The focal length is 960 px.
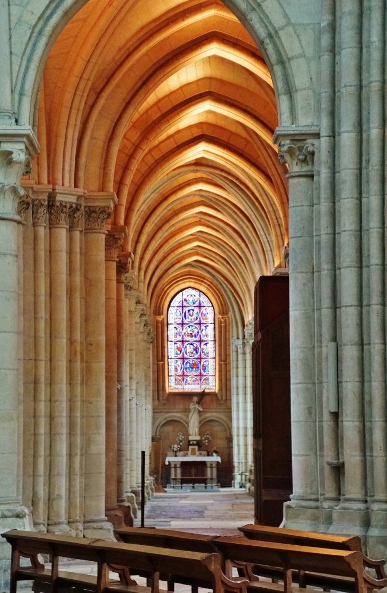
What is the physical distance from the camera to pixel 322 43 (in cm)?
1152

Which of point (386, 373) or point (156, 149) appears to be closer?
point (386, 373)

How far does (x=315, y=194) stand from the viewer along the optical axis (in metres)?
11.7

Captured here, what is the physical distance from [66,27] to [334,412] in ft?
27.1

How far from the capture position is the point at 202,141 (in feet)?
85.9

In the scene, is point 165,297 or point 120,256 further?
point 165,297

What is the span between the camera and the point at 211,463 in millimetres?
41344

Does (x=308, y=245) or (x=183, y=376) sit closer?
(x=308, y=245)

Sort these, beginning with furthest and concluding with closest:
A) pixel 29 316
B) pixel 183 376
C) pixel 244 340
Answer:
1. pixel 183 376
2. pixel 244 340
3. pixel 29 316

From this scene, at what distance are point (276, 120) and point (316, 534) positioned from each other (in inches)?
589

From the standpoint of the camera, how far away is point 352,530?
10453 millimetres

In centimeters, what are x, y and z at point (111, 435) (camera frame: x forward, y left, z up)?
(1947, 168, -283)

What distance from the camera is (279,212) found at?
85.1ft

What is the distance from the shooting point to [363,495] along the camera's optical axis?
10.6 meters

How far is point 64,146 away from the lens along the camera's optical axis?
16172 millimetres

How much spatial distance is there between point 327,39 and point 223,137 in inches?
578

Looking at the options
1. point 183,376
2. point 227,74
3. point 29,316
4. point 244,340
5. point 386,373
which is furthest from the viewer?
point 183,376

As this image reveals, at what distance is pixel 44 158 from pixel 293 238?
19.1ft

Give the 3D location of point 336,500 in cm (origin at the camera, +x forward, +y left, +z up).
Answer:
(1095, -164, -233)

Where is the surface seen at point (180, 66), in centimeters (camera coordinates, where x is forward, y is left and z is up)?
(1984, 27, 478)

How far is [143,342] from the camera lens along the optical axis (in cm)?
3488

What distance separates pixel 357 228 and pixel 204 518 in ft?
46.2

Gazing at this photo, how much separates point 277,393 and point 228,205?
51.9 feet
